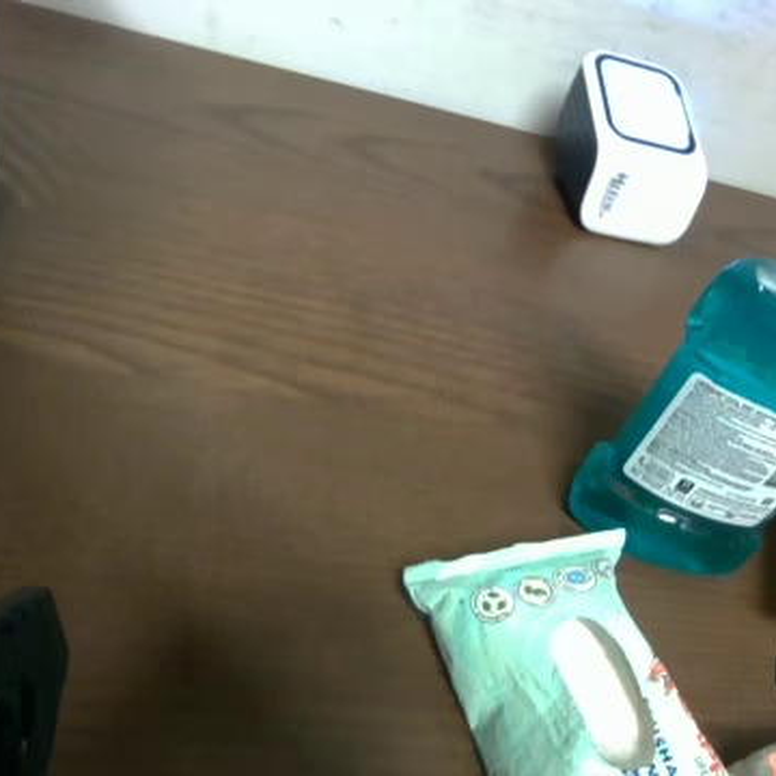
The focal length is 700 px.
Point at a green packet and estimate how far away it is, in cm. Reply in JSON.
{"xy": [576, 710], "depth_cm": 20.2}
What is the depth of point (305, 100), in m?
0.51
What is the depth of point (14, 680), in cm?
8.3
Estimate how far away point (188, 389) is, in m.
0.29
